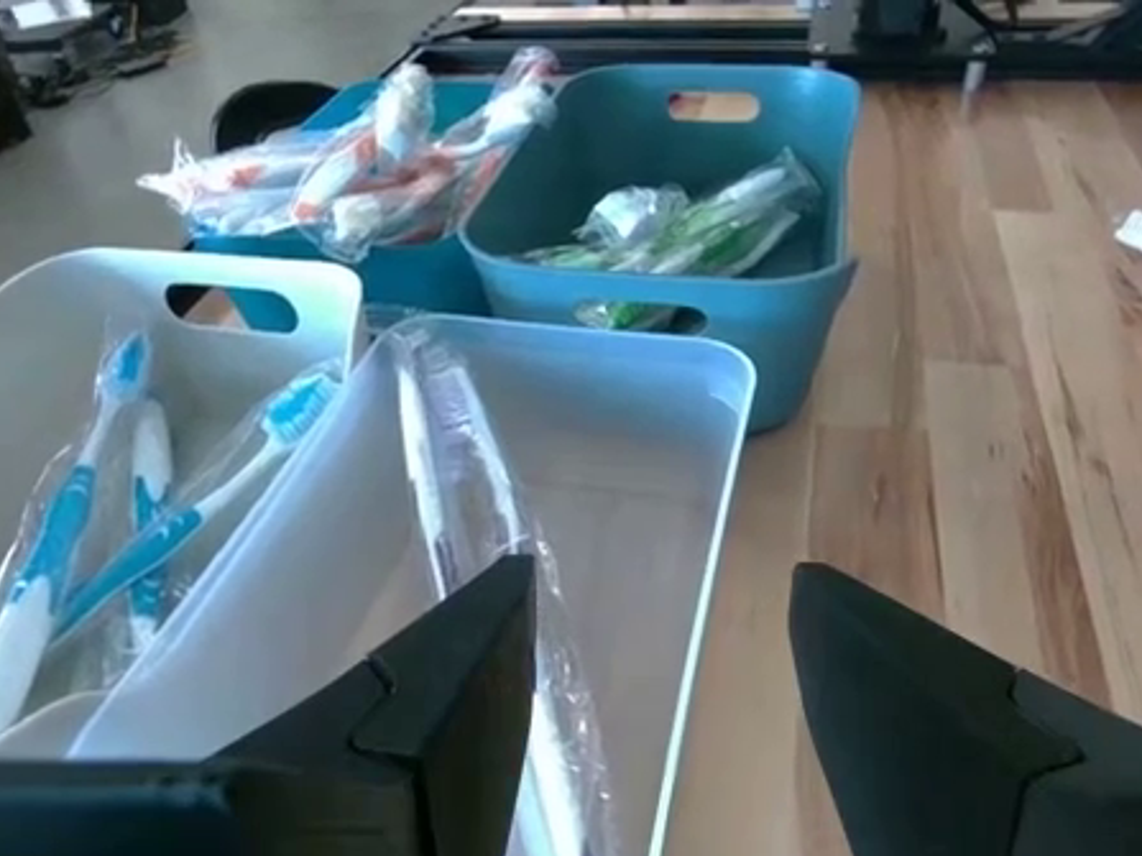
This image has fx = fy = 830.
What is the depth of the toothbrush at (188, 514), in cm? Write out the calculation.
Real size ≈ 11.2 cm
Opposite edges: (62, 637), (328, 379)
Size in the image = √((328 - 62)² + (637 - 379)²) = 371 px
Distance = focal length · real size / size in the image = 830 · 11.2 / 371 = 25.1 cm
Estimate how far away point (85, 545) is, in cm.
26.1
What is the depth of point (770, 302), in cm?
26.4
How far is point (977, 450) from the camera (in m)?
0.312
